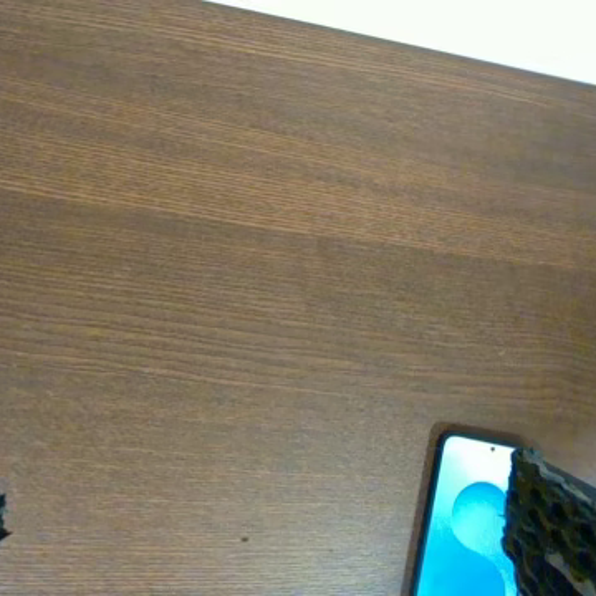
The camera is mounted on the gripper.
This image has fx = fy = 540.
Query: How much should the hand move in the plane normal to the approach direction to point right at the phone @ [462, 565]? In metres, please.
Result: Move the gripper 0.138m right and 0.244m down.
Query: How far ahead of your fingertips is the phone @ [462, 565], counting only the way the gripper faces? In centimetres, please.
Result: About 17.1cm, forward only.
